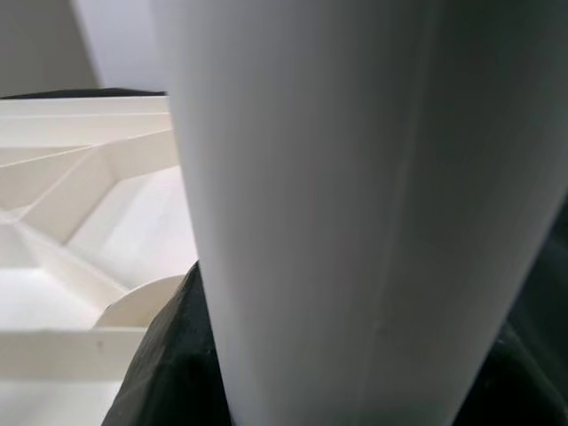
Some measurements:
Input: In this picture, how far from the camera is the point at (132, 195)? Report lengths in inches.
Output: The camera is 12.7 inches from the point at (132, 195).
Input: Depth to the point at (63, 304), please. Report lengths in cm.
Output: About 22.1 centimetres from the camera.
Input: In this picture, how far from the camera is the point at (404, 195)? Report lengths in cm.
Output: I'd estimate 4.4 centimetres.
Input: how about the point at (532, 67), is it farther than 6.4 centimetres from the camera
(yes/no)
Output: No.
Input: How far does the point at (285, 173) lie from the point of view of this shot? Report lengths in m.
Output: Maybe 0.044 metres.
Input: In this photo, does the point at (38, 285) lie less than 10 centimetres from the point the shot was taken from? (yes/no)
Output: No.
